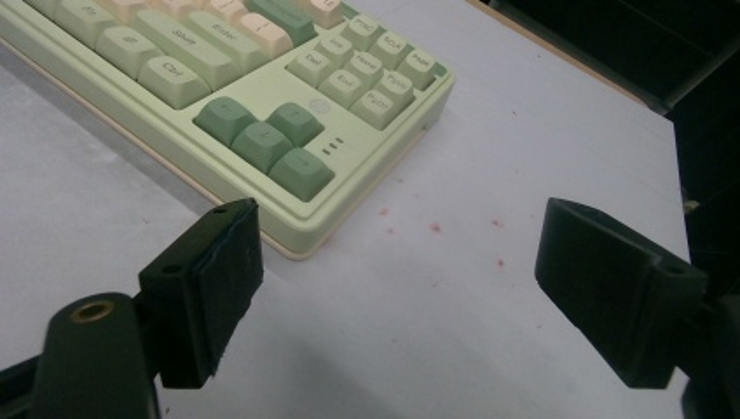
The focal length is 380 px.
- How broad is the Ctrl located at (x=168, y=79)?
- The width of the Ctrl located at (x=168, y=79) is 1.6 centimetres.
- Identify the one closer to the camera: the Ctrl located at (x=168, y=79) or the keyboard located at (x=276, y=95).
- Looking at the Ctrl located at (x=168, y=79) and the keyboard located at (x=276, y=95), the camera sits closer to the Ctrl.
